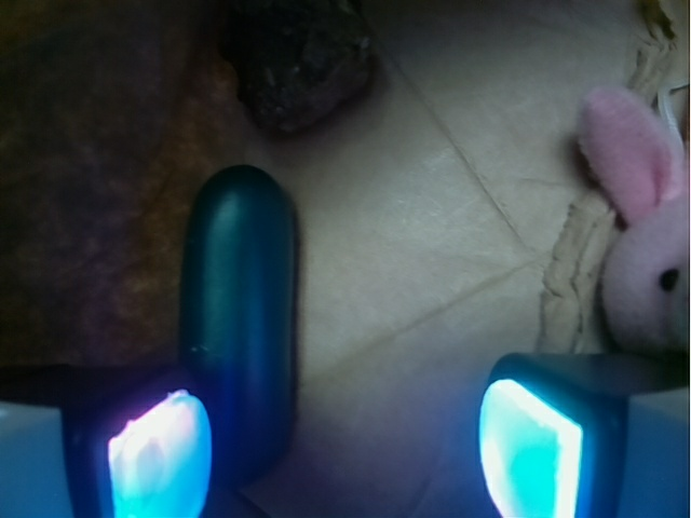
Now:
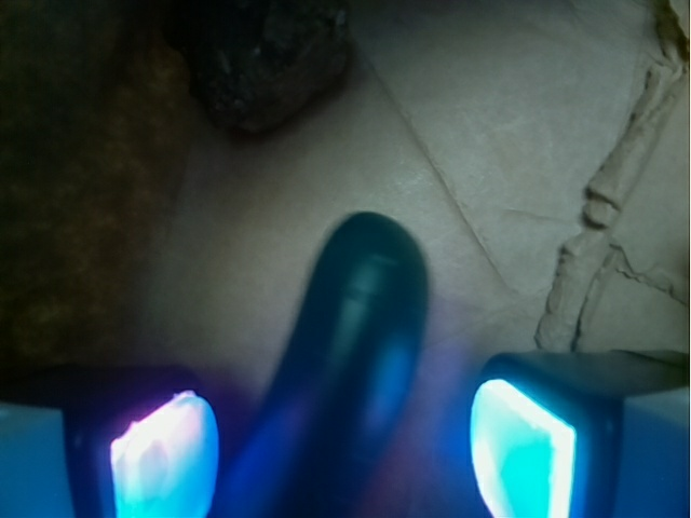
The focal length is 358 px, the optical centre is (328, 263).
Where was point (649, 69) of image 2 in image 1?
[639, 49]
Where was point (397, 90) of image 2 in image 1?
[420, 83]
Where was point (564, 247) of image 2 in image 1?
[574, 208]
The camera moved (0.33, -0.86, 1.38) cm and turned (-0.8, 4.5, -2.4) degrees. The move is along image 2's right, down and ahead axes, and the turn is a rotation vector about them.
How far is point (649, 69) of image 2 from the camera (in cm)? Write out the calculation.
Same point in image 1: (639, 49)
Lens distortion: too large to triangulate
Depth ≈ 6.5 cm
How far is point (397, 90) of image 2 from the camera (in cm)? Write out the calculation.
Same point in image 1: (420, 83)
Lens distortion: small
Without the rotation = (420, 83) rotated by (0.8, -4.5, 2.4) degrees = (399, 83)
Shift in y = 83 − 90 = -7 px, too small to triangulate
Depth ≈ 7.8 cm
